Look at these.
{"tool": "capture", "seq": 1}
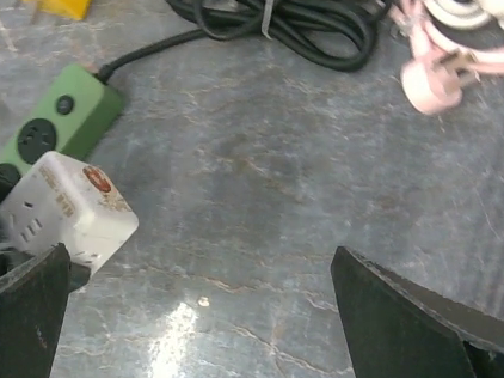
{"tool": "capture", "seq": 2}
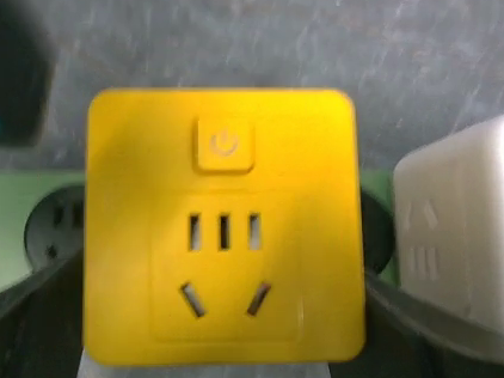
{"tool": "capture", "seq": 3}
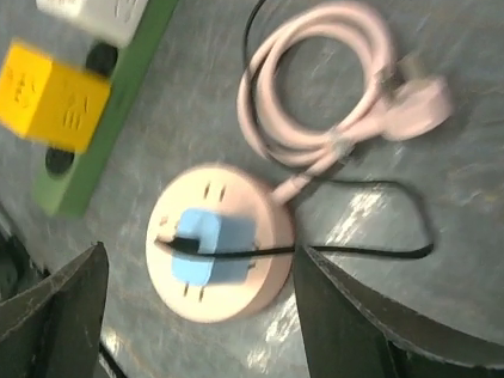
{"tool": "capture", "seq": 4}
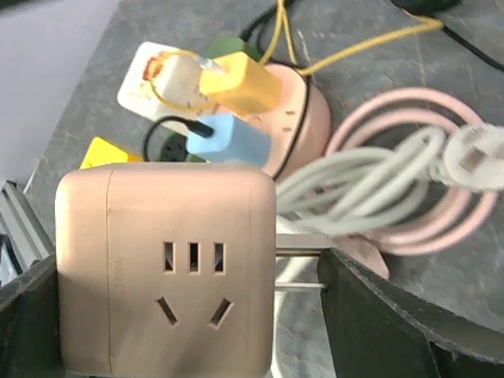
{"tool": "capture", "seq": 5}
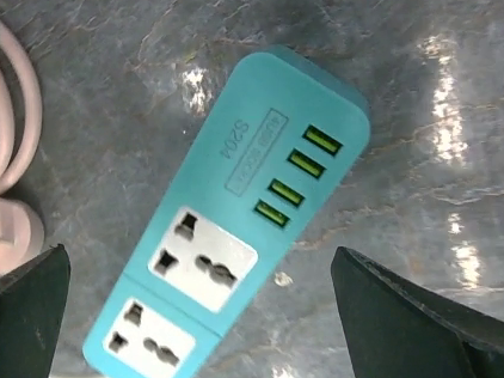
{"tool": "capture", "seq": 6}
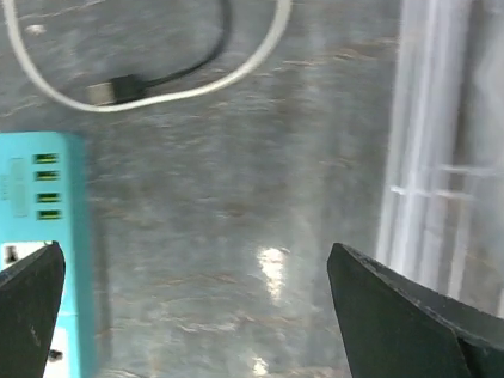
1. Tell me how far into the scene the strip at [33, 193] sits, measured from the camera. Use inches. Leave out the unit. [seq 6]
10
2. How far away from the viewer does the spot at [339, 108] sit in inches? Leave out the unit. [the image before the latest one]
6
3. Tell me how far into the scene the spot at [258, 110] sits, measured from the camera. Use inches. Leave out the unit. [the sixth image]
11
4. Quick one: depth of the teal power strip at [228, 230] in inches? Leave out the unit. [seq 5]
7
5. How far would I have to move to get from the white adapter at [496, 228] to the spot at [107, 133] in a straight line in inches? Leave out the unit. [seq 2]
4
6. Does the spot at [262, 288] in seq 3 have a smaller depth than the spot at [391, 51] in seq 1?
yes
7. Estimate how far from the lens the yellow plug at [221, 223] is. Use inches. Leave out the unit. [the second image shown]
4
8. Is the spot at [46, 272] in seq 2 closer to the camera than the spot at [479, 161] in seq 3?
yes
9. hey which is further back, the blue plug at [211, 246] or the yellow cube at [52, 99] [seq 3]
yellow cube
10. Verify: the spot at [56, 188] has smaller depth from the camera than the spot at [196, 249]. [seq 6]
yes
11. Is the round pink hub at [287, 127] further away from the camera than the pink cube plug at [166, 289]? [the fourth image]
yes
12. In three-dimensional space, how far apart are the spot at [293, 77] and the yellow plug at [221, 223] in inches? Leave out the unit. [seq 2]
5
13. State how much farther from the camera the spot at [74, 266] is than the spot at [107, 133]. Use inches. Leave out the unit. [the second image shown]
1
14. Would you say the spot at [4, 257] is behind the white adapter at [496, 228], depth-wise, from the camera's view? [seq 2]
yes
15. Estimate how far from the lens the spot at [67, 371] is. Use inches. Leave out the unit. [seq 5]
10
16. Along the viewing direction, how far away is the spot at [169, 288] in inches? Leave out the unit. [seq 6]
11
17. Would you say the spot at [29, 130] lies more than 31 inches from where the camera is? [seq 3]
no
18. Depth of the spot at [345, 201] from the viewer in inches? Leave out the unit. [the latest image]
11
